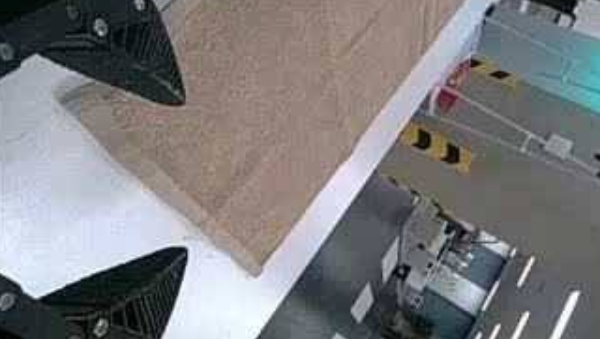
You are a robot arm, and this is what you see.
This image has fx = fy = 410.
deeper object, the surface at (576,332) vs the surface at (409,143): the surface at (576,332)
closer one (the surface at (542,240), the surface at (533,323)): the surface at (542,240)
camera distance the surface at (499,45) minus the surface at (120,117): 2.21 m
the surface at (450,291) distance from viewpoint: 13.28 m
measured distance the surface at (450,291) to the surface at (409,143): 12.49 m
